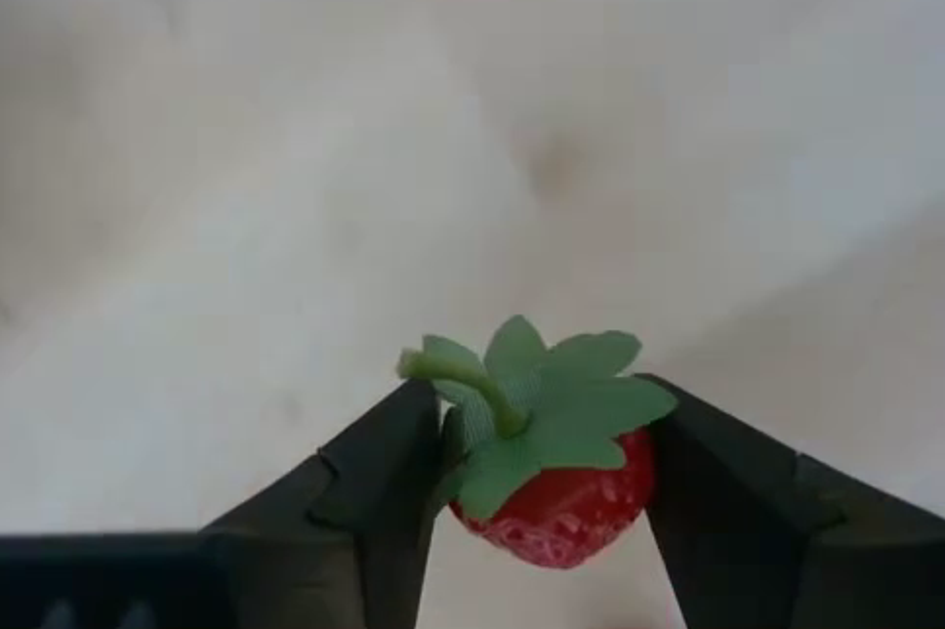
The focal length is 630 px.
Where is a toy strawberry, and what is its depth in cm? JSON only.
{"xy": [555, 487], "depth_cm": 9.1}
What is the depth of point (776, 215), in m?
0.14
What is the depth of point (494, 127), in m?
0.14
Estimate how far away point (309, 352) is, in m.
0.16
